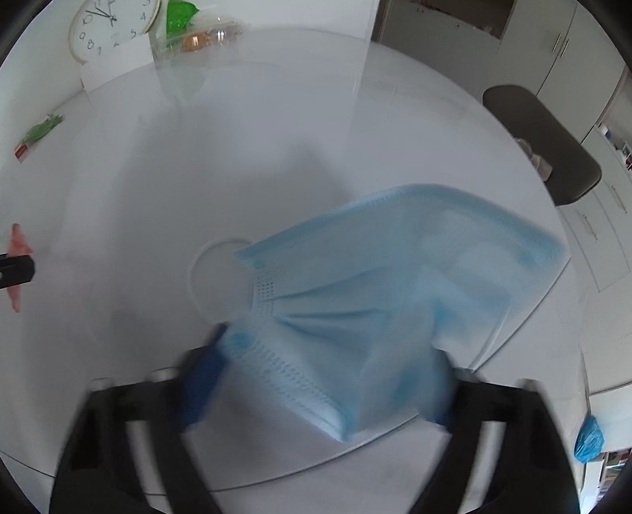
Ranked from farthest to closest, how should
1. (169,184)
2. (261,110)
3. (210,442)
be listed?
(261,110)
(169,184)
(210,442)

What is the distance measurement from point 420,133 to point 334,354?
0.806 ft

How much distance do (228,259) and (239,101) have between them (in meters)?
0.199

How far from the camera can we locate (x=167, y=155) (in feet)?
0.588

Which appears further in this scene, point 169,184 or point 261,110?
point 261,110

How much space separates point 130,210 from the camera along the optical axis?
0.492ft

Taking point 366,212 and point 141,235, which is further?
point 141,235

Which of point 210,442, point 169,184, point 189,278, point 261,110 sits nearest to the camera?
point 210,442

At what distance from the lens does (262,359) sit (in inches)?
3.87

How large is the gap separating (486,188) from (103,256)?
0.349 metres

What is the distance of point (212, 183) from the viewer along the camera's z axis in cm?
16.7

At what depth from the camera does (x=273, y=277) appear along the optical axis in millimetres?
129

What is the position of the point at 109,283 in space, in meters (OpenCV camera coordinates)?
(-0.140, 0.017, 0.123)

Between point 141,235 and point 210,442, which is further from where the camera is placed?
point 141,235

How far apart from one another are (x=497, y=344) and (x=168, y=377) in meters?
0.192

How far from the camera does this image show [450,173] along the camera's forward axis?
0.673 ft

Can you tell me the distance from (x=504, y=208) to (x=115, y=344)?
0.347 metres

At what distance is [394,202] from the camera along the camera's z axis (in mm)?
103

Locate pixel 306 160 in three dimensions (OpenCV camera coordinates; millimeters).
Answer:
(-8, -77, 186)

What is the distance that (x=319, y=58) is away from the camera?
1.055ft

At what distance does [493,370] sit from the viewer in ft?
0.404

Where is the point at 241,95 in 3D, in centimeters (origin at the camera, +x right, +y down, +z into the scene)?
(-8.7, -18.9, 23.4)

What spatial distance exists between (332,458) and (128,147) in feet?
1.031
